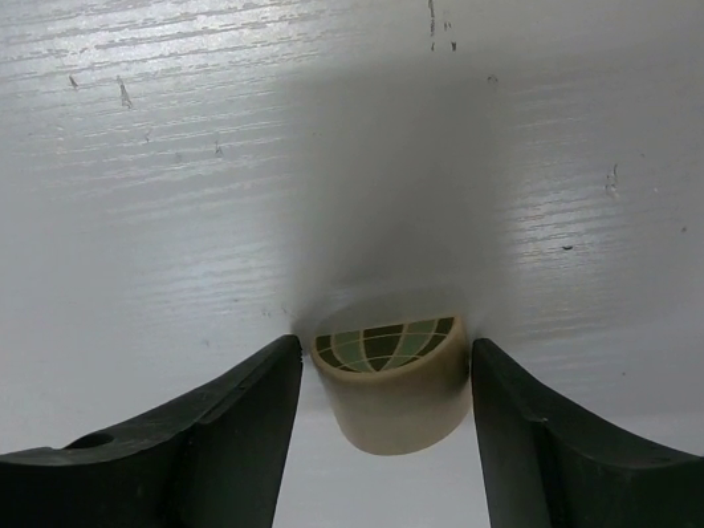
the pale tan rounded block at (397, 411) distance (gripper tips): 22 mm
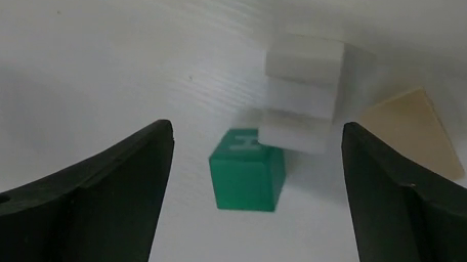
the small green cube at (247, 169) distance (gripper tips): 40 mm
